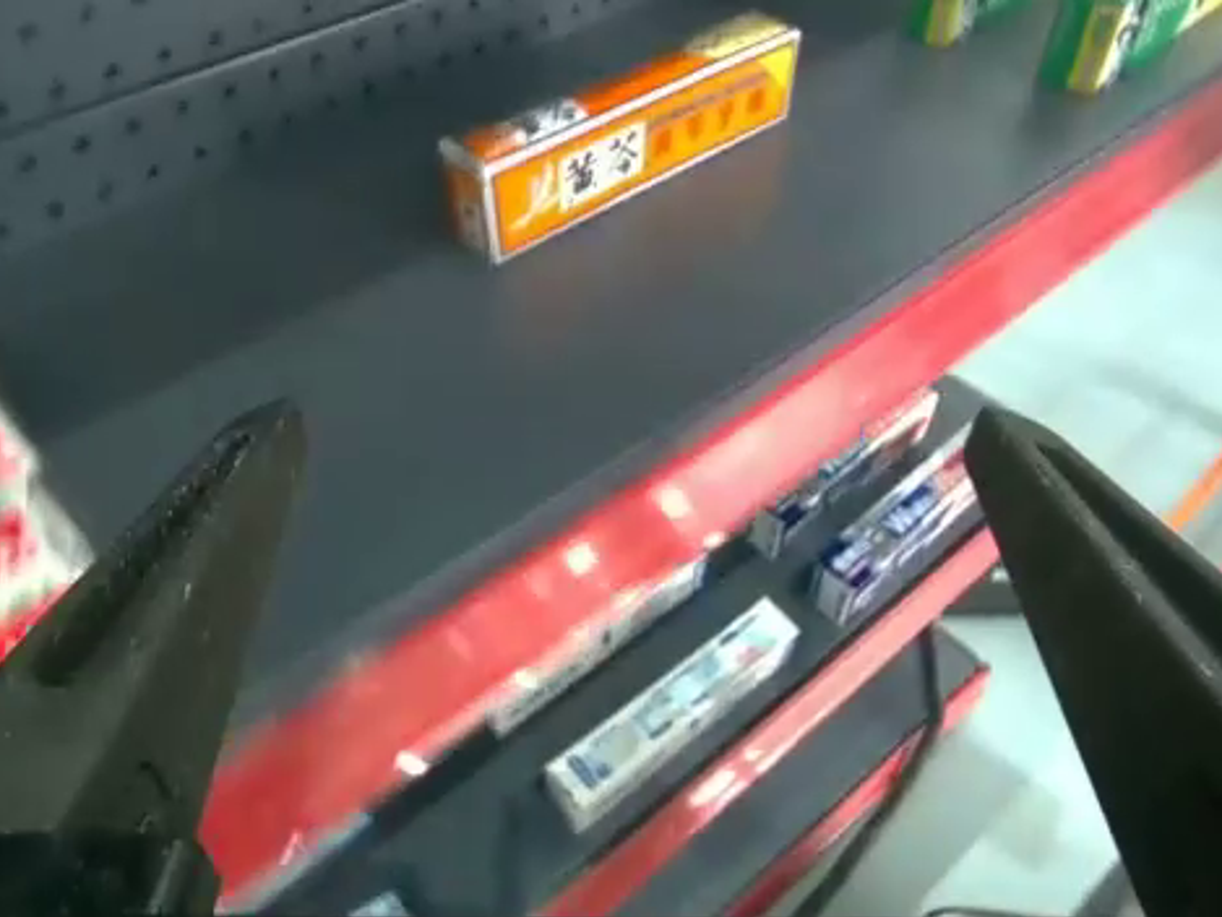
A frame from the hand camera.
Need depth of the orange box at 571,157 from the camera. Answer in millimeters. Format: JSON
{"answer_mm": 355}
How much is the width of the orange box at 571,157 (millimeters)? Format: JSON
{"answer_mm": 46}
